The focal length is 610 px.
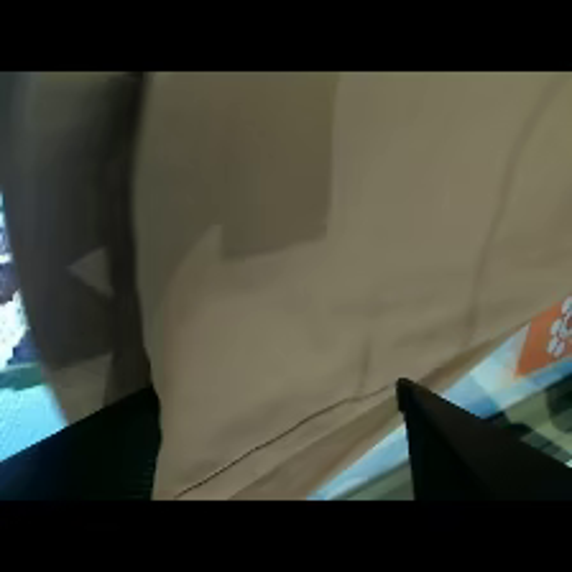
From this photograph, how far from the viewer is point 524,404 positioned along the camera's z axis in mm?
421

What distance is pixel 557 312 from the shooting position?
1.281ft

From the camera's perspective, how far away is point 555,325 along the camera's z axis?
396 millimetres

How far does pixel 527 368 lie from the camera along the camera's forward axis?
399mm

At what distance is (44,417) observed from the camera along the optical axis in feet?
0.633

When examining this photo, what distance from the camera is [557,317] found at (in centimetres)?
39.4

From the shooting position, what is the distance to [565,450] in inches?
20.05
